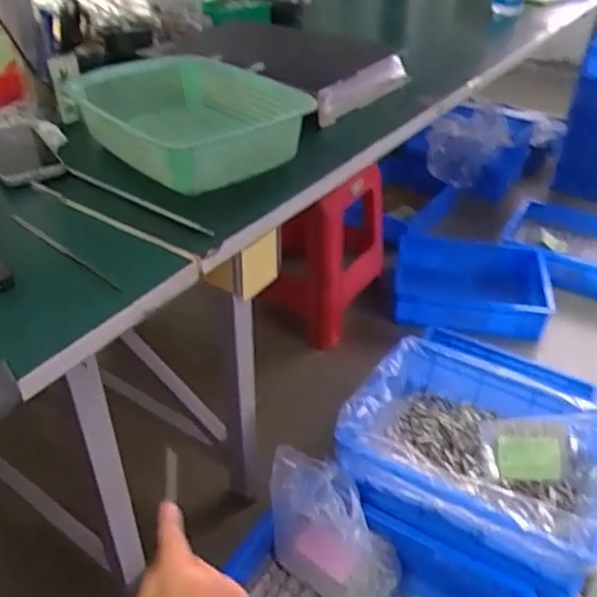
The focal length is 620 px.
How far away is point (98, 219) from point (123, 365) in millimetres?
557

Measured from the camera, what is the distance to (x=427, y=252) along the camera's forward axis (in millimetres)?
1811

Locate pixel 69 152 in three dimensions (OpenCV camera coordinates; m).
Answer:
(-0.274, -0.175, 0.745)

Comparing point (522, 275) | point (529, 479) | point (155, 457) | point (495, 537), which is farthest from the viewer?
point (522, 275)

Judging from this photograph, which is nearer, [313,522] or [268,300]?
[313,522]

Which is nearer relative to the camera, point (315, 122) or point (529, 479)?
point (315, 122)

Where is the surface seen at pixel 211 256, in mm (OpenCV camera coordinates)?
(-85, -41, 603)

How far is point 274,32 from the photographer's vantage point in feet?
3.173

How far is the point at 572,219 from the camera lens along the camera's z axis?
185.0 cm

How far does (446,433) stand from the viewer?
108.1 centimetres

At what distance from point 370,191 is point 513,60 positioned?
42.4cm

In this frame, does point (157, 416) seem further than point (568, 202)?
No

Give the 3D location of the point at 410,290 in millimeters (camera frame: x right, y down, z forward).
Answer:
(281, -19, 1558)

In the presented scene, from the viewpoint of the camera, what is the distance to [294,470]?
86.9 cm

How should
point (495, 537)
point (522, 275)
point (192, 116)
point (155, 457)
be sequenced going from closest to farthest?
point (192, 116)
point (495, 537)
point (155, 457)
point (522, 275)

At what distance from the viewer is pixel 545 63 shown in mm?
2512

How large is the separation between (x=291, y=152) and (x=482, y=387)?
1.974 feet

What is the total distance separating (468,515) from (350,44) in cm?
71.1

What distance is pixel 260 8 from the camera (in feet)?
3.431

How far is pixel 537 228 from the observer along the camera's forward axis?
71.86 inches

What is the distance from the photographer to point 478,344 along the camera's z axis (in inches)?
55.13

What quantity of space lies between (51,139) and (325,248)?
0.750m

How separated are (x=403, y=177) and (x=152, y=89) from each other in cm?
117.6
